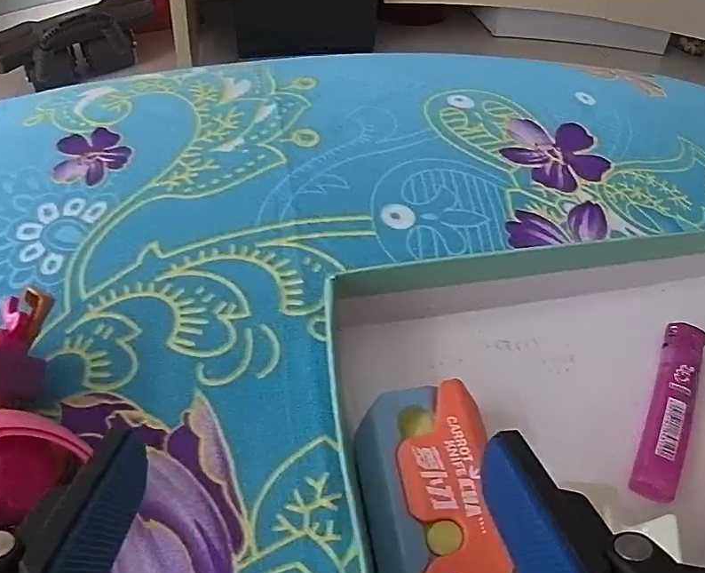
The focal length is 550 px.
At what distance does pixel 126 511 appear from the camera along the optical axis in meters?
0.088

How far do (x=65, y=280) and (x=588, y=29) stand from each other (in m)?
1.540

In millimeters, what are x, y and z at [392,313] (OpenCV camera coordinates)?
(15, 10, 204)

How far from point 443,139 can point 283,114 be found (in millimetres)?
86

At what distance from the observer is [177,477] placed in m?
0.169

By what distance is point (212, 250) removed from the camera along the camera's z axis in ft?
0.732

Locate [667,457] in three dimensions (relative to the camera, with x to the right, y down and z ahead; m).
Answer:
(0.115, 0.061, 0.167)

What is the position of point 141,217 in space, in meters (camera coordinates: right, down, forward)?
(-0.094, -0.031, 0.230)

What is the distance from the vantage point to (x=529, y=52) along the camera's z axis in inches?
51.00

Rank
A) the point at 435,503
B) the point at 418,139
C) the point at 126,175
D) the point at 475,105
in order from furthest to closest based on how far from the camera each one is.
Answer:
the point at 475,105, the point at 418,139, the point at 126,175, the point at 435,503

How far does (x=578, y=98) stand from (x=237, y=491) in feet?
0.993

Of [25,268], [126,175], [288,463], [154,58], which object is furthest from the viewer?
[154,58]

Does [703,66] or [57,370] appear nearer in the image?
[57,370]

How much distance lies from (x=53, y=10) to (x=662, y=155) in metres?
1.538

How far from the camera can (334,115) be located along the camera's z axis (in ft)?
0.925

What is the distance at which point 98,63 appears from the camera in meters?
1.018

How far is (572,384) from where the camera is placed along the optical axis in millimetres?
196

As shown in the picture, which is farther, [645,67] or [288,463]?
[645,67]

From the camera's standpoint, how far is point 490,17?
4.283 ft

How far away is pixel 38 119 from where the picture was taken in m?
0.269

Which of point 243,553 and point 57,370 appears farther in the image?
point 57,370

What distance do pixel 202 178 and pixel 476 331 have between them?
0.142 metres

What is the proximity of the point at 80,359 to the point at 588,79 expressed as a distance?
34.9cm
